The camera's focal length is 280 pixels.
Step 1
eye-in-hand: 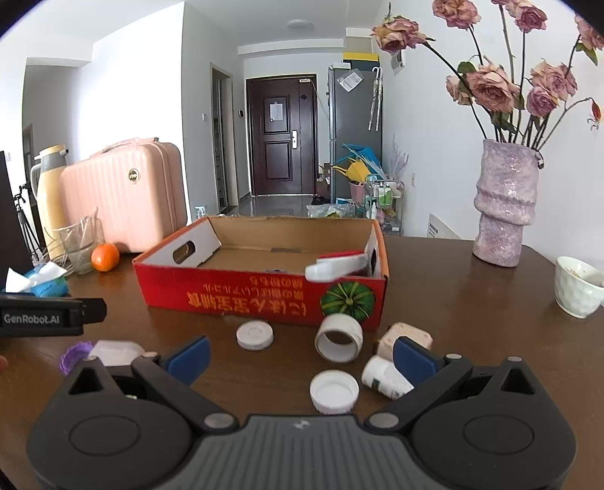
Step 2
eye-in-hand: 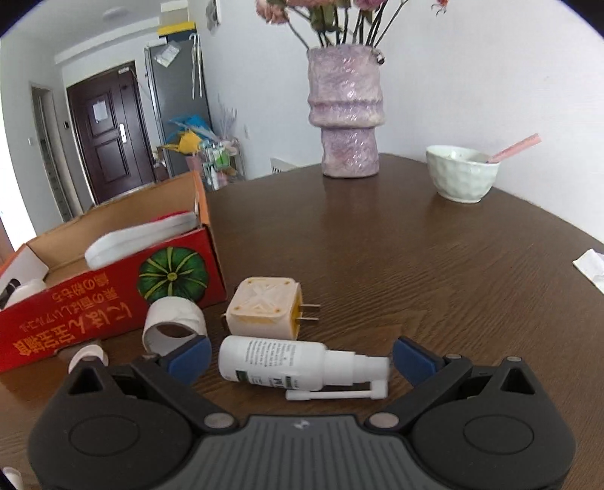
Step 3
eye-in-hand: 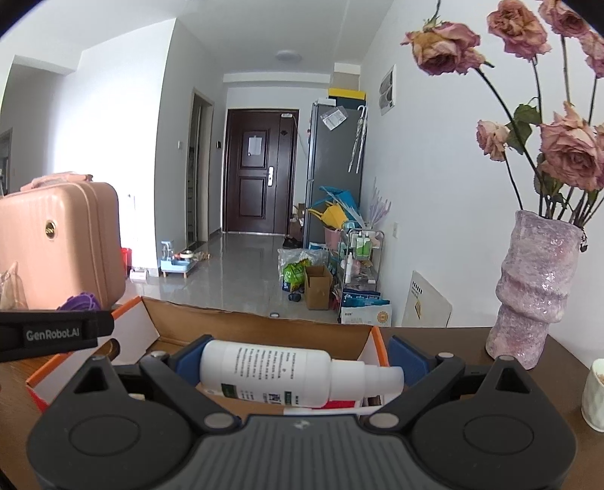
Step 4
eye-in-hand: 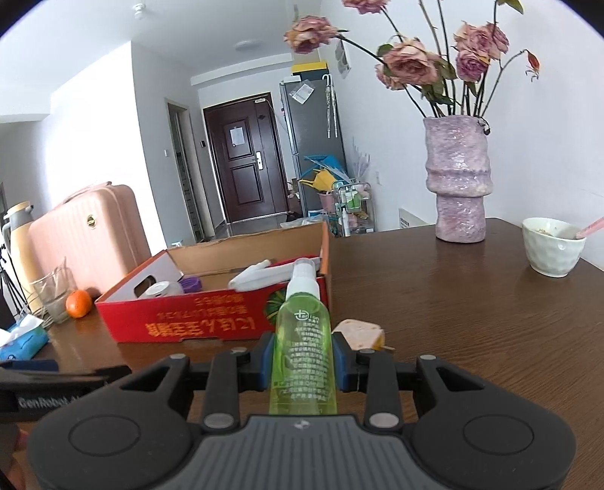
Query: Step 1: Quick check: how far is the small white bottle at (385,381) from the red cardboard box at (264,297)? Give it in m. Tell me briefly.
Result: 0.163 metres
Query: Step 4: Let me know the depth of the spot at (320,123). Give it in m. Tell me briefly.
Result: 2.694 metres.
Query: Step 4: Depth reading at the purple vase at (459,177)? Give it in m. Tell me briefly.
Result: I'd estimate 0.422 metres.
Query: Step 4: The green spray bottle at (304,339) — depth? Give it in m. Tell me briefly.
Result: 0.125 metres from the camera.
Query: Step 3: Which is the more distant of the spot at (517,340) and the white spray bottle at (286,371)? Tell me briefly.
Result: The spot at (517,340) sits farther back.
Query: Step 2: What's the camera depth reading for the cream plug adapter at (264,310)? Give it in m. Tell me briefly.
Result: 0.174 metres or so.
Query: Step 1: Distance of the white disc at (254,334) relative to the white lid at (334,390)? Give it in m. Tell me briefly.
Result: 0.117 metres
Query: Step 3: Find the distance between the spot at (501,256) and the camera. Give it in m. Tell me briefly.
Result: It's 0.679 metres away.
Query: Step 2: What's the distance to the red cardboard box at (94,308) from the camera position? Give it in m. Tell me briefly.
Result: The camera is 0.183 metres from the red cardboard box at (94,308).
